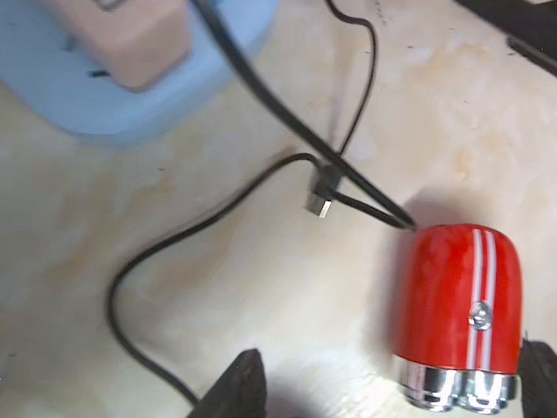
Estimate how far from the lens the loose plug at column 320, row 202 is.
19.8 cm
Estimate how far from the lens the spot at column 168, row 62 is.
14.8 cm
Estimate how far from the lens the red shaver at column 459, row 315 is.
17.2 cm
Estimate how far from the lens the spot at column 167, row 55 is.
14.1 cm
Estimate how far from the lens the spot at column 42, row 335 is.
18.5 cm
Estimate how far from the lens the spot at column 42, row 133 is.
18.7 cm
